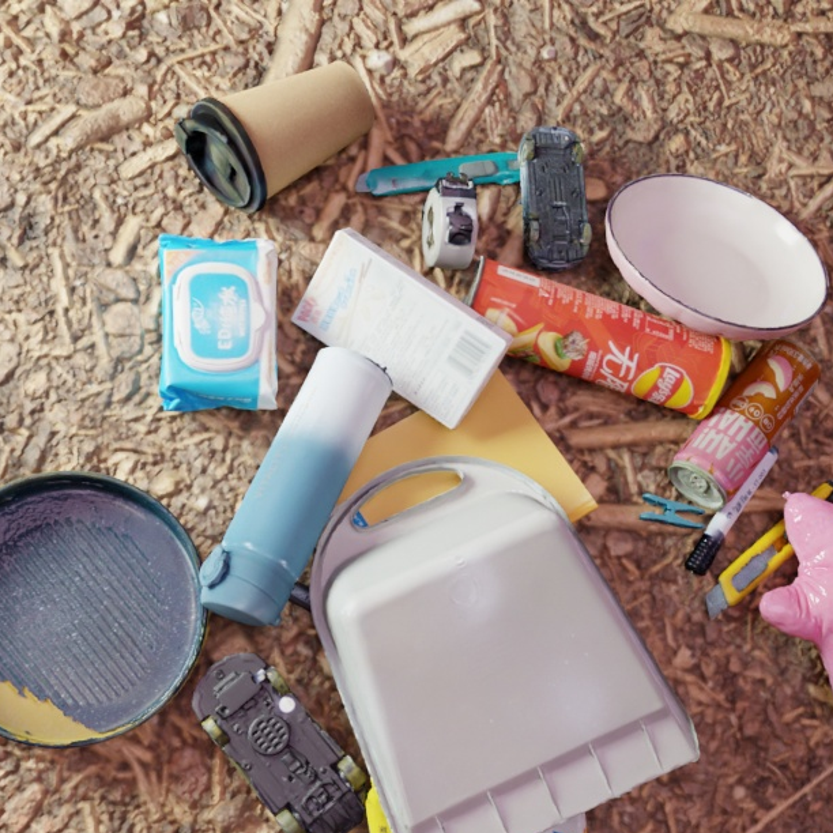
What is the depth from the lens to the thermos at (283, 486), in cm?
92.2
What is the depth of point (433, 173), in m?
1.034
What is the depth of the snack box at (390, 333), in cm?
96.5
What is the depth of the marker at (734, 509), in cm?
102.8
